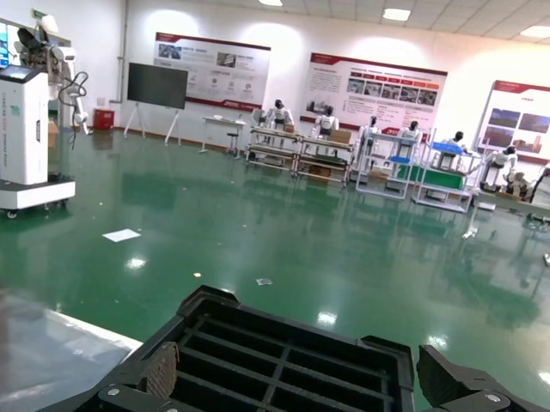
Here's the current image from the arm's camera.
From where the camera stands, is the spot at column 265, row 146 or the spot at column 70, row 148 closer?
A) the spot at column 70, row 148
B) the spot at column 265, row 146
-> A
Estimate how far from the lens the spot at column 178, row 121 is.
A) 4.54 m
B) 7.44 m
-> B
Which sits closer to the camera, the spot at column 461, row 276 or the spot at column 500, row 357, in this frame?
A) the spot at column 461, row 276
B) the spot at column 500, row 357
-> B
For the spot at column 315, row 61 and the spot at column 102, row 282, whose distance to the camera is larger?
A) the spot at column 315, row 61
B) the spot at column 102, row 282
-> A
